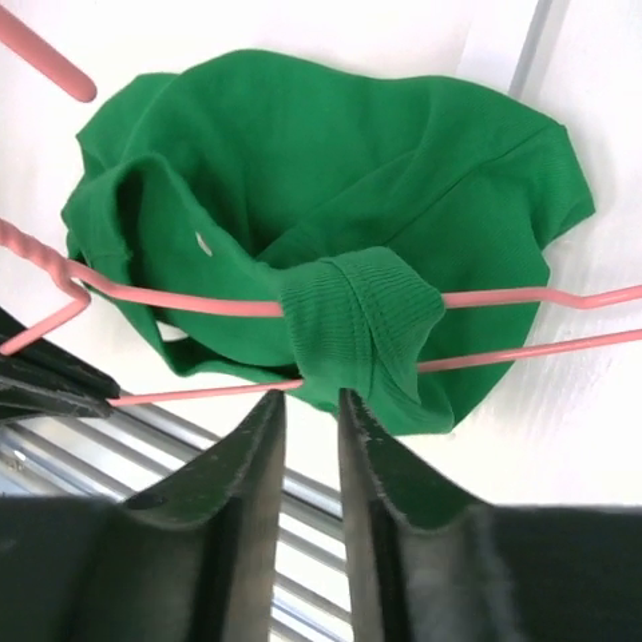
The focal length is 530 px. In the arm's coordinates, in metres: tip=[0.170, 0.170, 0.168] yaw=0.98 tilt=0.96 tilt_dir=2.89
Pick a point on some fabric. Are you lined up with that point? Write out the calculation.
Fabric: at (343, 197)
Going straight down, the gripper lands at: (420, 368)
Gap right in the picture ≈ -0.040 m
Gap up in the picture ≈ 0.089 m
Picture right, in the arm's axes = (cos(yaw), sin(yaw)) = (cos(0.98), sin(0.98)) = (0.557, 0.830)
Picture up, in the arm's axes = (-sin(yaw), cos(yaw)) = (-0.830, 0.557)
Move = gap right × picture right + gap up × picture up = -0.040 × (0.557, 0.830) + 0.089 × (-0.830, 0.557) = (-0.096, 0.016) m
New position = tip + move = (0.170, 0.170) + (-0.096, 0.016) = (0.074, 0.186) m
Length of the move = √((-0.096)² + 0.016²) = 0.097 m
Lined up (within 0.02 m)? 0.097 ≥ 0.02, so no
